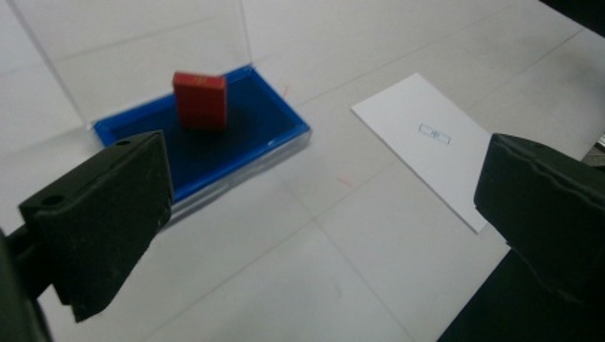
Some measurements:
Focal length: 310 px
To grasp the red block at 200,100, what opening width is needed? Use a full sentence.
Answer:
The span of the red block at 200,100 from edge to edge is 34 mm.
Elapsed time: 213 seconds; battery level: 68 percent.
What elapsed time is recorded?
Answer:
213 seconds
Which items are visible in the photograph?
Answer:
A red block, a blue tray, a white sheet with a small printed mark, a pale surface and two dark gripper fingers are visible.
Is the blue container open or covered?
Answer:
The blue container is open at the top.
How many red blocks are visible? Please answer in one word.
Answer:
One
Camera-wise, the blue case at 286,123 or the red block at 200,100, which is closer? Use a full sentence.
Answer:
In this photo, of the blue case at 286,123 and the red block at 200,100, the one closer to the camera is the red block.
